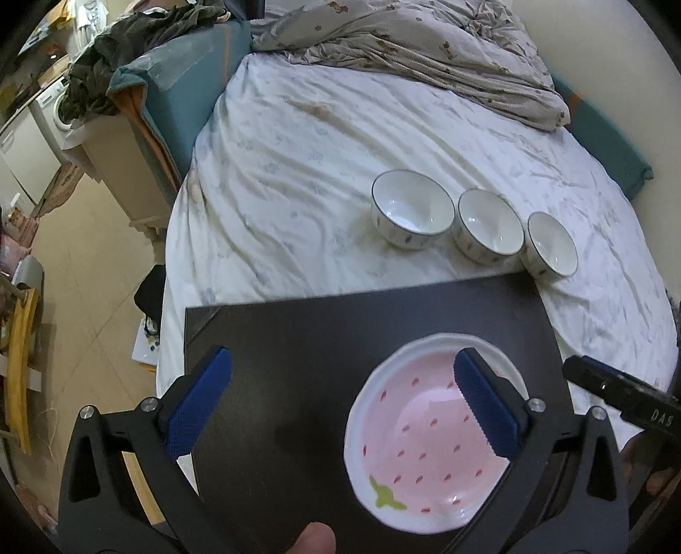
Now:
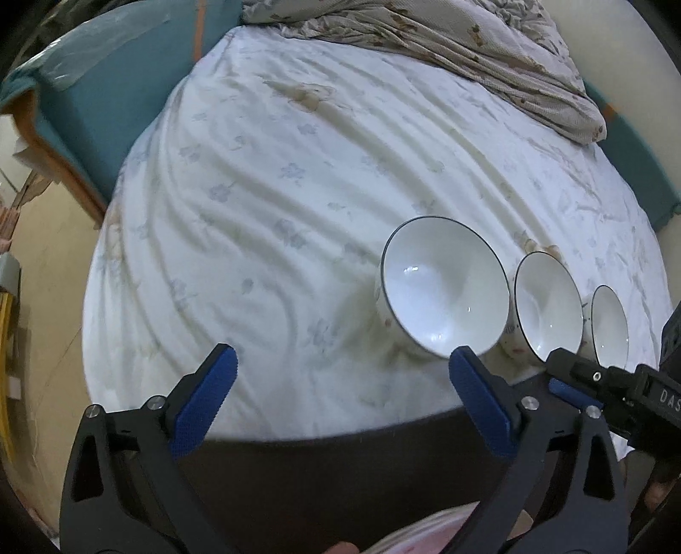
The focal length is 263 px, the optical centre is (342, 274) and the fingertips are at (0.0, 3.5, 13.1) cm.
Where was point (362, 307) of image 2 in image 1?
[364, 224]
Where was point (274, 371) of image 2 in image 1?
[313, 257]
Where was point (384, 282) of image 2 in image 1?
[375, 200]
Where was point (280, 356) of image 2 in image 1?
[316, 248]
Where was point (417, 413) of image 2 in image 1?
[405, 283]
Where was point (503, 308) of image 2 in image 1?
[450, 215]
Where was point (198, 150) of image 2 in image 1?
[251, 144]
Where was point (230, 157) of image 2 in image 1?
[275, 148]
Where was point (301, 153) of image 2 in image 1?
[320, 145]
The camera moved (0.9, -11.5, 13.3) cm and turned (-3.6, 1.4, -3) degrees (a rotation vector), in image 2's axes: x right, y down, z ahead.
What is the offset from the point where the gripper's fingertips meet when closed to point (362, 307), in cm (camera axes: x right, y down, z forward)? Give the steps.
Same point in image 1: (364, 224)
Lens distortion: small
Without the rotation = (364, 224) rotated by (3.6, -1.4, 3) degrees = (361, 208)
Disparity in y = 208 - 307 = -99 px
Pixels from centre = 208 - 274 = -66 px
Depth = (focal length · move down - pixels from centre · move ahead) / disparity = (263 · (-11.5) - (-66) · 13.3) / (-99) = (-3024.5 - (-877.8)) / (-99) = -2146.7 / (-99) = 21.7 cm
Right of the camera = (x - centre x) · depth / focal length = (362 - 342) · 21.7 / 263 = 1.7 cm
Down from the camera = (y - centre y) · depth / focal length = (307 - 274) · 21.7 / 263 = 2.7 cm
From the fingertips = (right, down, depth) - fingertips = (1.7, 2.7, 21.7) - (0.0, 3.5, 13.1) = (1.7, -0.8, 8.6) cm
Between the fingers? no
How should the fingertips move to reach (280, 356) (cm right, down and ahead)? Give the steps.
Same point in image 1: (316, 248)
Lens distortion: small
Without the rotation = (316, 248) rotated by (3.6, -1.4, 3) degrees = (311, 230)
Disparity in y = 230 - 356 = -126 px
Pixels from centre = 230 - 274 = -44 px
Depth = (focal length · move down - pixels from centre · move ahead) / disparity = (263 · (-11.5) - (-44) · 13.3) / (-126) = (-3024.5 - (-585.2)) / (-126) = -2439.3 / (-126) = 19.4 cm
Right of the camera ≈ -4.8 cm
Down from the camera ≈ 6.4 cm
From the fingertips = (right, down, depth) - fingertips = (-4.8, 6.4, 19.4) - (0.0, 3.5, 13.1) = (-4.8, 2.9, 6.3) cm
Between the fingers? no
